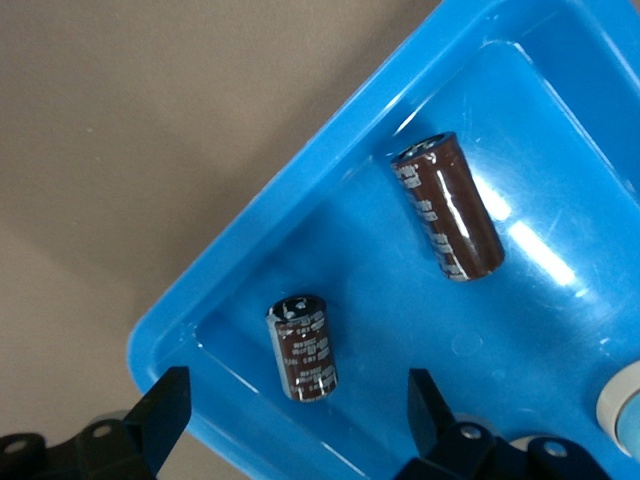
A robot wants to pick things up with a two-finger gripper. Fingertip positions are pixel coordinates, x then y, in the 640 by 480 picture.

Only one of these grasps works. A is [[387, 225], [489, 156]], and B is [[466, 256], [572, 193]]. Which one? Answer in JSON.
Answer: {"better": "A", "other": "finger_hits_object"}

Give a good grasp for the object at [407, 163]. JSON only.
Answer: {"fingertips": [[395, 229], [494, 179]]}

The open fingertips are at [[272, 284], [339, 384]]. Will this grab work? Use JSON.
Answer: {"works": true}

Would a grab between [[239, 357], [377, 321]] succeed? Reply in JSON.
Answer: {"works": true}

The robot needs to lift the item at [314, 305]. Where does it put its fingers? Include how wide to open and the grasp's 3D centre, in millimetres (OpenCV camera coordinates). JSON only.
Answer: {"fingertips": [[259, 344], [354, 330]], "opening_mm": 52, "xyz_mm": [-9, 50, 206]}

